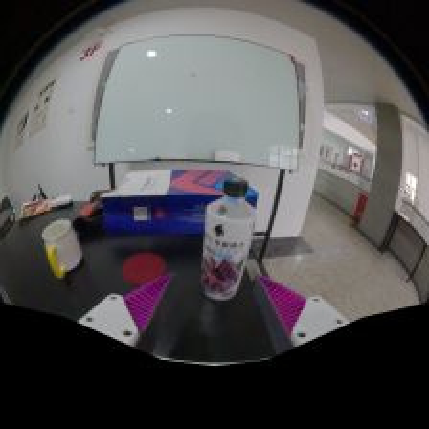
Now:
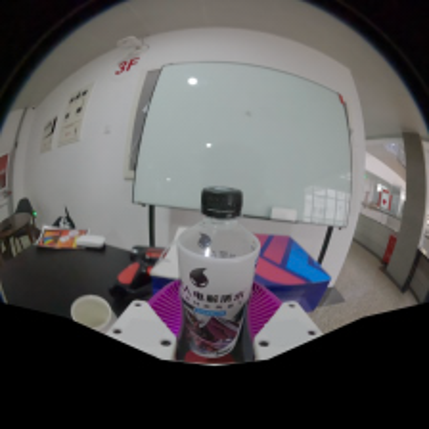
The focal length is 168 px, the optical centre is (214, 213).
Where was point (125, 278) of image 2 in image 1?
[84, 212]
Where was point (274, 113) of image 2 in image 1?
[218, 72]
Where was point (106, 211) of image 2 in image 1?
[73, 184]
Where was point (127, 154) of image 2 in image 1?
[88, 126]
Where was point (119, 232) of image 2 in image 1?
hidden
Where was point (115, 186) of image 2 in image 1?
[80, 158]
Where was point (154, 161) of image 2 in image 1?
[110, 125]
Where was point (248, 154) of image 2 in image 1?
[191, 107]
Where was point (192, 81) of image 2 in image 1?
[145, 55]
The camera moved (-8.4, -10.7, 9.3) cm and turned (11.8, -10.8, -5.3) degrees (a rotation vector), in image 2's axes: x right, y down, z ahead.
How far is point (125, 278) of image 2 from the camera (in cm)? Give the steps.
Same point in image 1: (84, 212)
Lens distortion: too large to triangulate
Depth ≈ 33.9 cm
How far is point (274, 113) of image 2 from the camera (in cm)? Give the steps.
Same point in image 1: (218, 72)
Lens distortion: too large to triangulate
Depth ≈ 70.9 cm
